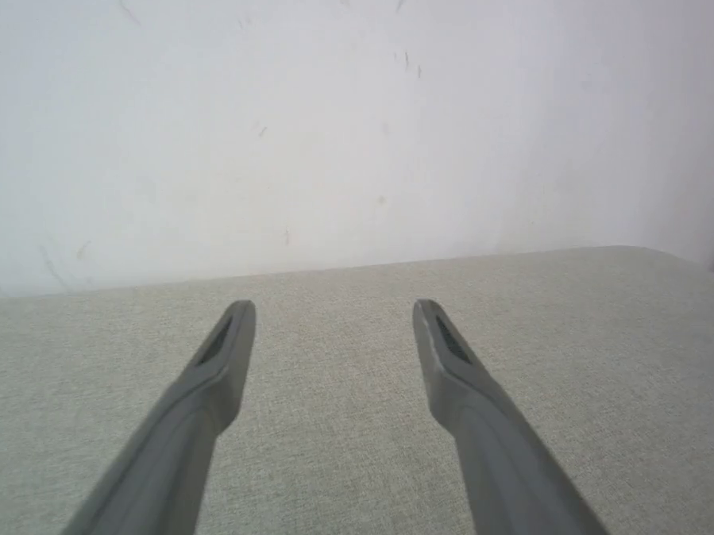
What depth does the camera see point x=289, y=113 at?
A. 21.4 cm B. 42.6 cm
B. 42.6 cm
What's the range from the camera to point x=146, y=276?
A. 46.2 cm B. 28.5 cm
A. 46.2 cm
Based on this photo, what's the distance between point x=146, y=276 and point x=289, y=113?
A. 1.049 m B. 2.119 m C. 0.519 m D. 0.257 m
D. 0.257 m
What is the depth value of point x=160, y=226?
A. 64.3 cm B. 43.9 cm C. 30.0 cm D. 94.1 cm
B. 43.9 cm
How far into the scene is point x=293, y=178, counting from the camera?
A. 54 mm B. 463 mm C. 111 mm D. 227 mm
B. 463 mm
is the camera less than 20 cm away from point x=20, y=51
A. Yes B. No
B. No
